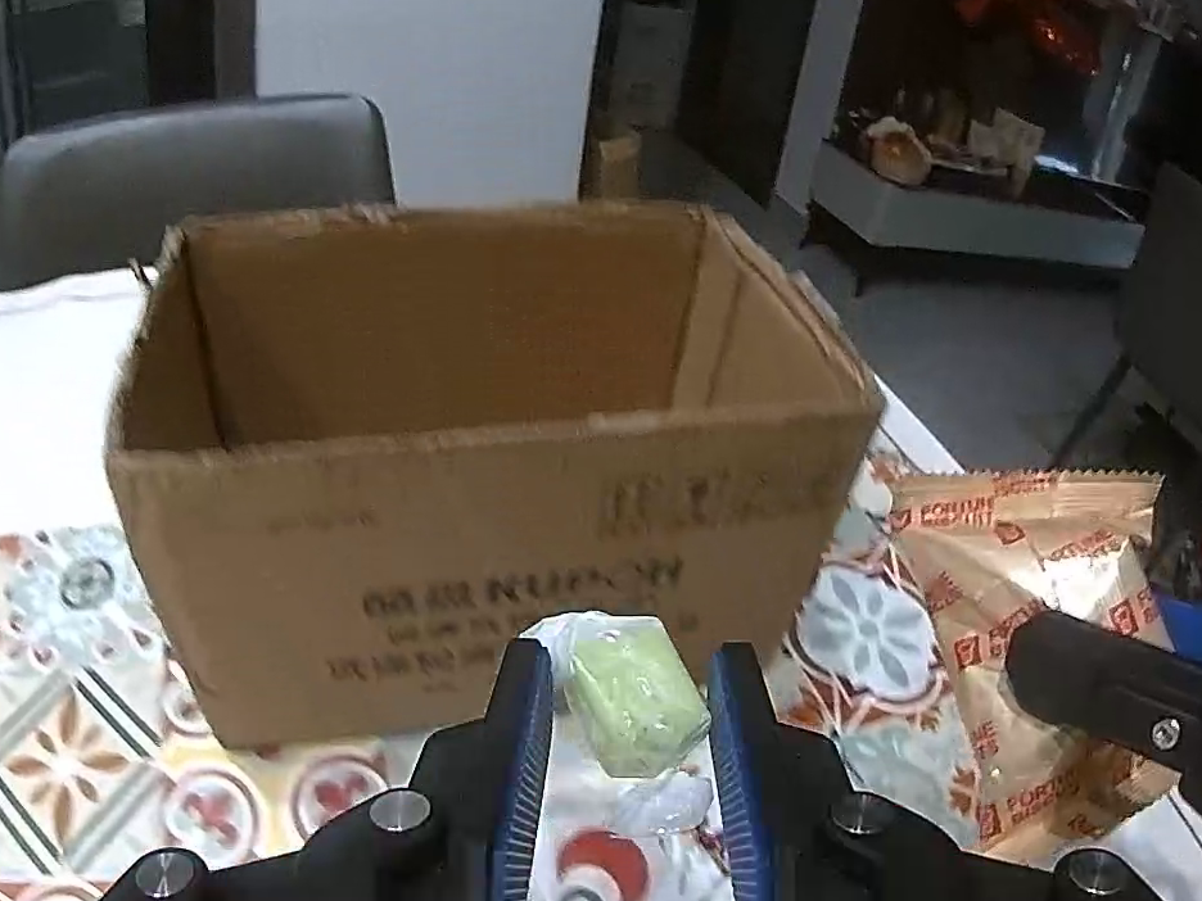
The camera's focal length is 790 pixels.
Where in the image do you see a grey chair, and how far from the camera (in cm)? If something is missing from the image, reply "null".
(190, 184), 55.4 cm
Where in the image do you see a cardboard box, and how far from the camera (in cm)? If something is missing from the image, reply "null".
(486, 479), 20.4 cm
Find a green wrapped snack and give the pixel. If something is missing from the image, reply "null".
(640, 703)
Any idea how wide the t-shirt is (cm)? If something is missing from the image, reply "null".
null
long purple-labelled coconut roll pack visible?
No
